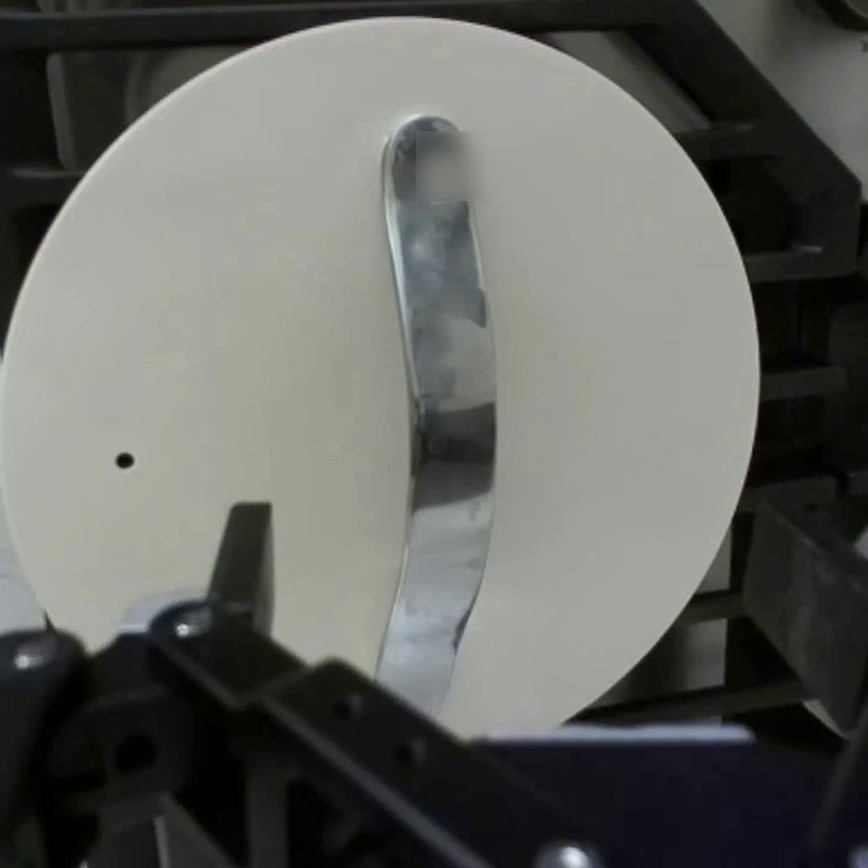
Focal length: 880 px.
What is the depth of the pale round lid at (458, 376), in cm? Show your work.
Real span ≈ 18.8 cm
Edge pixels: (28, 272), (751, 447)
Span in pixels = √((751 − 28)² + (447 − 272)²) = 744 px
Distance = focal length × real span ÷ span in pixels = 880 × 18.8 ÷ 744 = 22.2 cm
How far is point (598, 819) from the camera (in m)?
0.082
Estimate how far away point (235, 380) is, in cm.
21.4
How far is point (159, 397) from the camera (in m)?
0.212
